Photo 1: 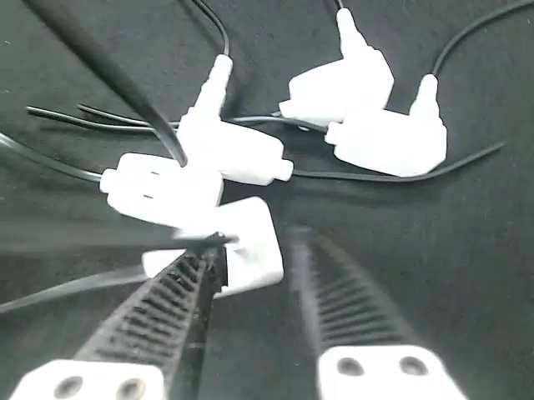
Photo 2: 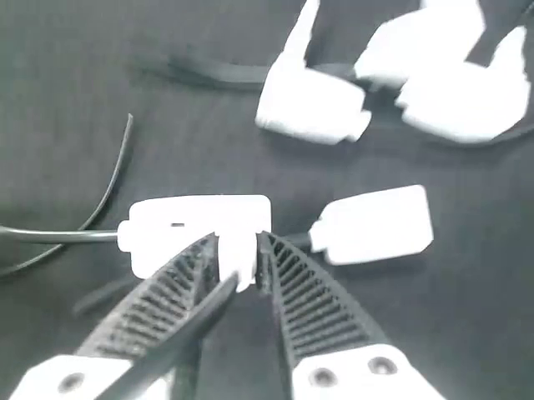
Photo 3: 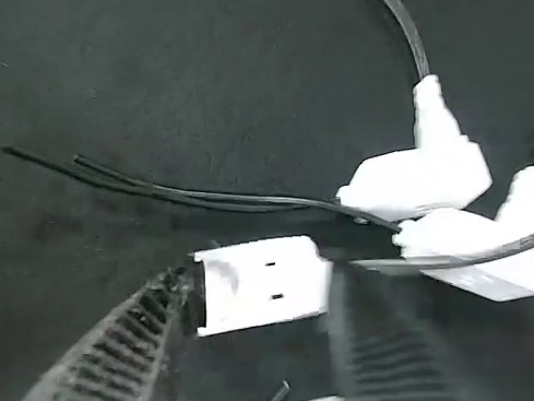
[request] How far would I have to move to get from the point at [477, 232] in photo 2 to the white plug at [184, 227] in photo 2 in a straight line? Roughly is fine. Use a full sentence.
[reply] The white plug at [184, 227] in photo 2 lies at a distance from the point at [477, 232] in photo 2 of about 162 millimeters.
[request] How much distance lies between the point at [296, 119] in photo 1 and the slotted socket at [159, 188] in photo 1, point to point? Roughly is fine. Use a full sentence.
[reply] Taking depth into account, the point at [296, 119] in photo 1 and the slotted socket at [159, 188] in photo 1 are 79 millimeters apart.
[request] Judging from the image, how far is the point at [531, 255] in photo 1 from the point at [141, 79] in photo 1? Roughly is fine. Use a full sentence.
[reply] The point at [141, 79] in photo 1 lies at a distance from the point at [531, 255] in photo 1 of about 230 millimeters.
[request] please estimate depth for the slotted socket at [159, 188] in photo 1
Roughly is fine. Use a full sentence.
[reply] The range from the camera to the slotted socket at [159, 188] in photo 1 is 178 millimeters.
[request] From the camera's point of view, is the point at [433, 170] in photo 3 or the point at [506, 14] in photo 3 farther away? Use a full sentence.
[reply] Seen from the camera, of the point at [506, 14] in photo 3 and the point at [433, 170] in photo 3 the further one is the point at [506, 14] in photo 3.
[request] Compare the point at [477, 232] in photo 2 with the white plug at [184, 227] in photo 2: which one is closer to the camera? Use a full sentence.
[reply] For the point at [477, 232] in photo 2 versus the white plug at [184, 227] in photo 2, closer to the camera is the white plug at [184, 227] in photo 2.
